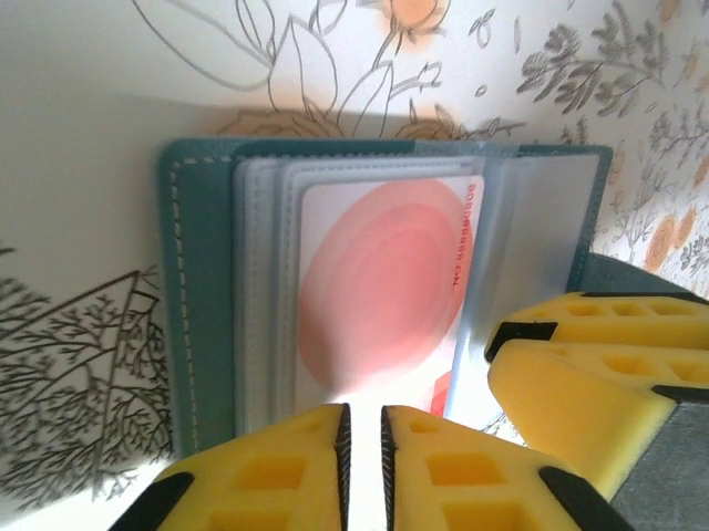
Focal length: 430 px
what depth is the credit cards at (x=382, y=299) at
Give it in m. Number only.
0.099
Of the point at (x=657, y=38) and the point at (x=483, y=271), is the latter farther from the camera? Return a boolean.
false
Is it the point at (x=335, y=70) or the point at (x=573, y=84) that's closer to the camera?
point at (x=335, y=70)
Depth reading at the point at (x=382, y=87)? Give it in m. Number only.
0.095
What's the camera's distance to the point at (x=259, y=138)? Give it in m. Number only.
0.078
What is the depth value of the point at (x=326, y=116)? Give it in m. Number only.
0.088
